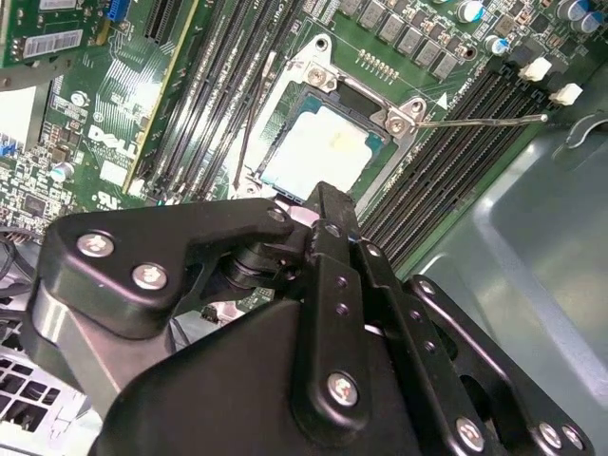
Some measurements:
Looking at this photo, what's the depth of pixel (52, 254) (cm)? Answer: Depth: 6.4 centimeters.
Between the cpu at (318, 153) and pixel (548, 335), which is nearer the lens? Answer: It's pixel (548, 335).
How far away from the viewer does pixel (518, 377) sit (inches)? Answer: Roughly 3.7 inches from the viewpoint.
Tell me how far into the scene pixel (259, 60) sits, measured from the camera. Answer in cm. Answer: About 17.9 centimeters.
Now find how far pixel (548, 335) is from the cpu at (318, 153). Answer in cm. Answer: My estimate is 12.9 centimeters.
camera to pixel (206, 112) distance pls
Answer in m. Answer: It's roughly 0.191 meters from the lens.
